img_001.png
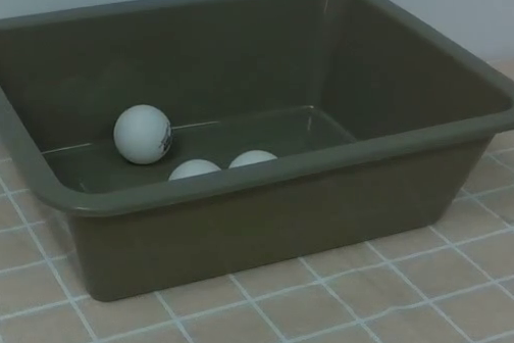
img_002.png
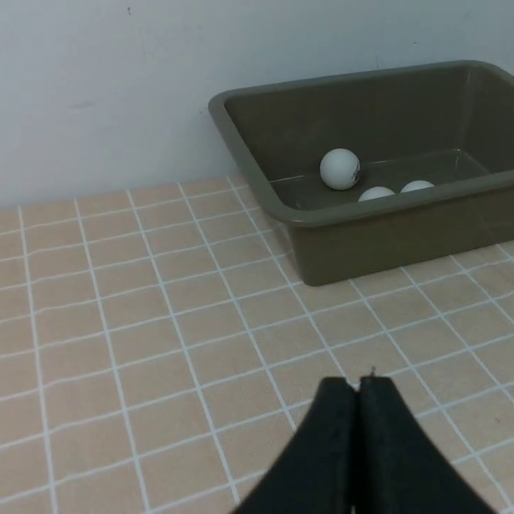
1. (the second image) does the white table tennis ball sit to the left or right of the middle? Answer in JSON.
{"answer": "right"}
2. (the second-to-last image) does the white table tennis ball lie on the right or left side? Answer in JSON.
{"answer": "left"}
